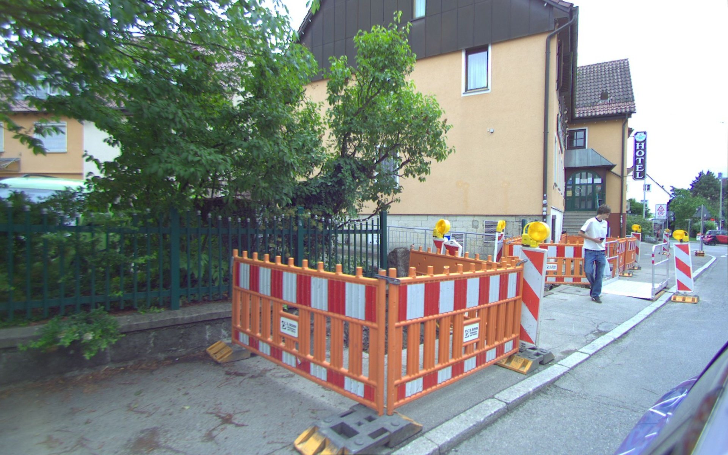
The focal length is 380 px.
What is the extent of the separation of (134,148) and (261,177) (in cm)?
156

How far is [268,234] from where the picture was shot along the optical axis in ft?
15.8

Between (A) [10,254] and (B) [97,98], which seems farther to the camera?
(A) [10,254]

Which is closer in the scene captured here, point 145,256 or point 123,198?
point 145,256

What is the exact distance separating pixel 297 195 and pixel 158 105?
2.39 meters

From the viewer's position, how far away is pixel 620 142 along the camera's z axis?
21.1 m

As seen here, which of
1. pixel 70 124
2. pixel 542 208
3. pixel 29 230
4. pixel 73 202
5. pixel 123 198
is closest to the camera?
pixel 29 230

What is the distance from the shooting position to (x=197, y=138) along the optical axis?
462cm

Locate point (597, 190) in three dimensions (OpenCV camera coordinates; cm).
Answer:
(1377, -183, 2171)

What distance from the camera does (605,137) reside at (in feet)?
70.5

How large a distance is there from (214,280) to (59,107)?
2.44 meters

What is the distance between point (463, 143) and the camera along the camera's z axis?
39.4 feet

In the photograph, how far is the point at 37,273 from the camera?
393 centimetres

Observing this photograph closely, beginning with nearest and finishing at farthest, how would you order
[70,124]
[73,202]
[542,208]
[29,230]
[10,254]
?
[29,230] < [10,254] < [73,202] < [542,208] < [70,124]

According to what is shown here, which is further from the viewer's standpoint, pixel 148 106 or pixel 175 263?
pixel 175 263

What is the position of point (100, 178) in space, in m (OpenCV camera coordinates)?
(-3.29, -0.55, 4.79)

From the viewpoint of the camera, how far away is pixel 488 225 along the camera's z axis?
11.7 metres

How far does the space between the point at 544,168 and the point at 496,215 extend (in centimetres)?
200

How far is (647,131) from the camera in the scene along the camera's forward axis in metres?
20.7

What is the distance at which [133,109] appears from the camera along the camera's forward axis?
327cm

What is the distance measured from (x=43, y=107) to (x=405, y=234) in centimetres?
1026

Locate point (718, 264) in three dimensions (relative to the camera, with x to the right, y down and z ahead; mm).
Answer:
(15580, 1713, 16314)

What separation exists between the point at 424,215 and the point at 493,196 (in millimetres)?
2315
